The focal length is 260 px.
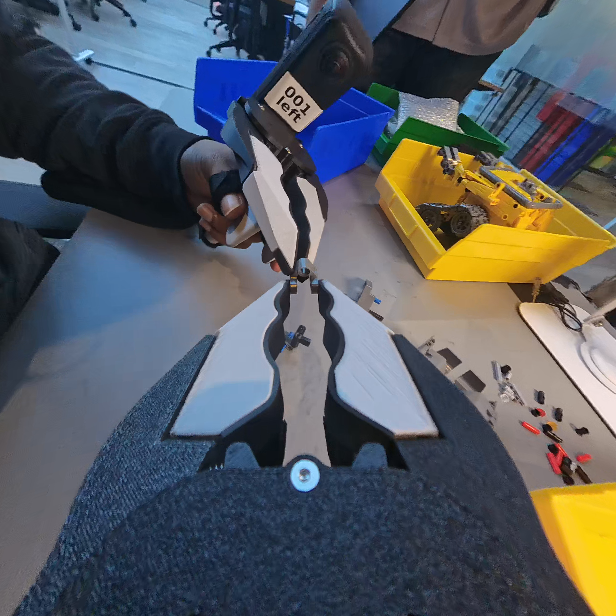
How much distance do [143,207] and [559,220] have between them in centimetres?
62.1

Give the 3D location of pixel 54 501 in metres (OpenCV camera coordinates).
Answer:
(-0.140, 0.107, 0.143)

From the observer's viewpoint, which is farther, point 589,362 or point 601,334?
point 601,334

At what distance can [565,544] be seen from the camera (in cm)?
15.3

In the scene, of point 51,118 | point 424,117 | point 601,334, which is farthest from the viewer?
point 424,117

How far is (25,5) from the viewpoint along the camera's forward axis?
2351 mm

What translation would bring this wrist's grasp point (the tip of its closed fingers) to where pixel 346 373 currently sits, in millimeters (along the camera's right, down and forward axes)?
(12, 35, -74)

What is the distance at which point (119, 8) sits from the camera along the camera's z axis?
3139 millimetres

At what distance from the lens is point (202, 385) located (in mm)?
75

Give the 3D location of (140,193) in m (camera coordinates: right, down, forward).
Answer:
(-0.178, -0.121, 0.274)

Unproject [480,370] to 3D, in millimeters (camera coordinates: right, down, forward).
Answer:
(193, 70, 289)

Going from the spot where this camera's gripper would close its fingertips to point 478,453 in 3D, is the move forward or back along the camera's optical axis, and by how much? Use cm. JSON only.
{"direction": "back", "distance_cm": 9.4}

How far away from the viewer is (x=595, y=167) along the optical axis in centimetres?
394.0

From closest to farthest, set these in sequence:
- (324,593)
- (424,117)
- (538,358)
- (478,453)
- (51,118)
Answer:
(324,593) < (478,453) < (51,118) < (538,358) < (424,117)

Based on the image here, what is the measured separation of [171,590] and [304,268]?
0.424 ft

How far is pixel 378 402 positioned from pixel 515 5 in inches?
35.35

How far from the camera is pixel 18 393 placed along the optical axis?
0.547 ft

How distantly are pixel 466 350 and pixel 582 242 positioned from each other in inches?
9.23

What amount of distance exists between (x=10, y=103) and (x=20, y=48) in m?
0.045

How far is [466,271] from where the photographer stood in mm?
361

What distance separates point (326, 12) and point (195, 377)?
228 millimetres

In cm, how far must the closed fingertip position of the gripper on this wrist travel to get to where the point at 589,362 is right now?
42.0

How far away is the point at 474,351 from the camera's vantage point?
1.000 ft

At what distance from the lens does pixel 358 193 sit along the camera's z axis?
18.58 inches

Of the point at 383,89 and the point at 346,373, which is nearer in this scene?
the point at 346,373

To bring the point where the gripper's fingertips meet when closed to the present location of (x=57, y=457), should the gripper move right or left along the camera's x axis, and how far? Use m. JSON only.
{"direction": "left", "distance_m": 0.149}

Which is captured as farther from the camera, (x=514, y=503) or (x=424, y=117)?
(x=424, y=117)
